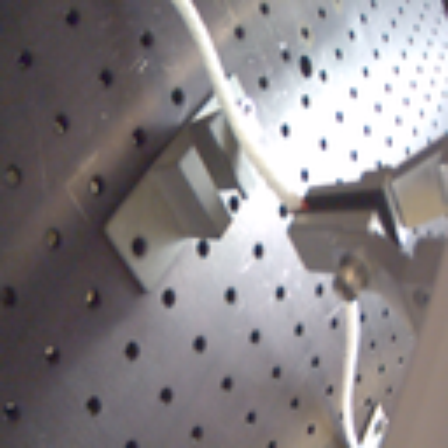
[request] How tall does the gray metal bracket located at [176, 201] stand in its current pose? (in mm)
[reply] Its top is 29mm up.
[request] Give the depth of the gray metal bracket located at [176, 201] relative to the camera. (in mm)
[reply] Maybe 151mm.
